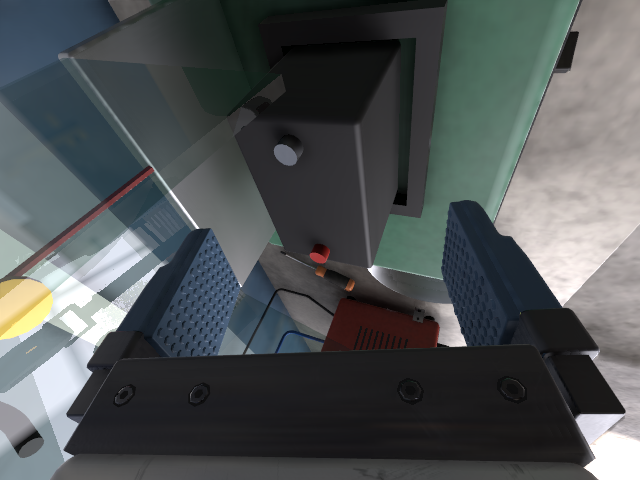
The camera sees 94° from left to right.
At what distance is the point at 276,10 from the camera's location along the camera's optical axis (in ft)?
0.598

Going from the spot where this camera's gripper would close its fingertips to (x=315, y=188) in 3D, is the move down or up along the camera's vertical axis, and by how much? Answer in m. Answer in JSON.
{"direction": "up", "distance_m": 0.033}

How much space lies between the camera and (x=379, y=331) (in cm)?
74.4

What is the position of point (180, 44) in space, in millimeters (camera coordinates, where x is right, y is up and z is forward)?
(-78, 109, 169)

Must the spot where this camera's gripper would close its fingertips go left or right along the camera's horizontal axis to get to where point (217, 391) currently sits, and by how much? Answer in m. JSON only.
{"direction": "left", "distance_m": 0.026}

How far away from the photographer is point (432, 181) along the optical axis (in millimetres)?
237

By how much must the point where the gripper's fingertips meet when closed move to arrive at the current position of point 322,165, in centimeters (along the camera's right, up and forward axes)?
(-0.3, 4.2, 1.9)

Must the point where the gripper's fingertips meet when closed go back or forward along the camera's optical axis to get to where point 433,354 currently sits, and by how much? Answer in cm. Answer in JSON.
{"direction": "back", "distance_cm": 7.0}

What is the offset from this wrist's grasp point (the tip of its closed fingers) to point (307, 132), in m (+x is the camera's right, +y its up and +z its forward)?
(-0.010, 0.054, 0.007)

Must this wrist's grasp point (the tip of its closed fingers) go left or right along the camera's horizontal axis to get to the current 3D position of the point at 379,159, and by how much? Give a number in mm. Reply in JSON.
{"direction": "right", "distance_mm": 29}

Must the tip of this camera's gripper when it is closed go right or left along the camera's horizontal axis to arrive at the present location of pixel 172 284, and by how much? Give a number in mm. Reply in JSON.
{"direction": "left", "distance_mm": 55}

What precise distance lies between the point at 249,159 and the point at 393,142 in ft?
0.314

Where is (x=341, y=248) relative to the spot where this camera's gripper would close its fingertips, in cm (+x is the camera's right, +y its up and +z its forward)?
(1.0, -0.1, 7.0)

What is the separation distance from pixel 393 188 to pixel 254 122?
12.5cm

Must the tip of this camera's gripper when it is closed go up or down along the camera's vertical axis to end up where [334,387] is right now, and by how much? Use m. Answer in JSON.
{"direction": "down", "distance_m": 0.025}

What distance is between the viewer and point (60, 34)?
1.247 feet

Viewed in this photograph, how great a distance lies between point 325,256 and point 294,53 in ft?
0.420

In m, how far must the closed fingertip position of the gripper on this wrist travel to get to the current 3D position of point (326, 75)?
0.093

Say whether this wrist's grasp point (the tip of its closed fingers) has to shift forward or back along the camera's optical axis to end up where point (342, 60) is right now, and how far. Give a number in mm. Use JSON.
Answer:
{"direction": "forward", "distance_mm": 33}

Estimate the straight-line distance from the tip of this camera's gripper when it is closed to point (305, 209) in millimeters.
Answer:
58
